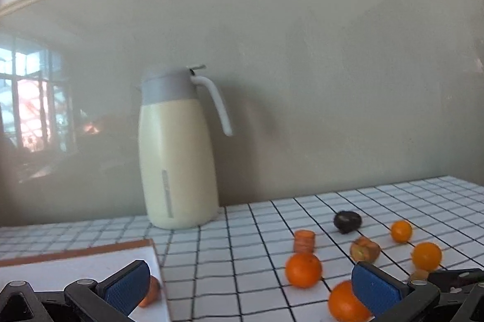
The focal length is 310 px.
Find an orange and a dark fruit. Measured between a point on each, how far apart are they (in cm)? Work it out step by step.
Orange: at (303, 269), depth ≈ 30.5 cm
Dark fruit: at (347, 221), depth ≈ 43.3 cm
Offset across the image ≈ 9.2 cm
Depth offset = 43.3 - 30.5 = 12.8 cm
Straight-line distance = sqrt(offset across the image^2 + depth offset^2) = sqrt(9.2^2 + 12.8^2) = 15.8 cm
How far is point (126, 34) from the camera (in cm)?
56.7
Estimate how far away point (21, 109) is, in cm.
56.5
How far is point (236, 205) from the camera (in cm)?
62.8
